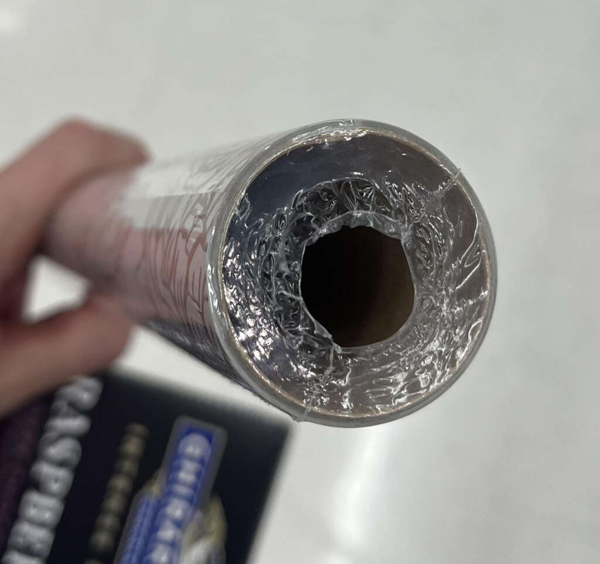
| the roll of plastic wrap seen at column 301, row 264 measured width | 6 cm. |
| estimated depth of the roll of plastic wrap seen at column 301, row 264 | 18 cm. |
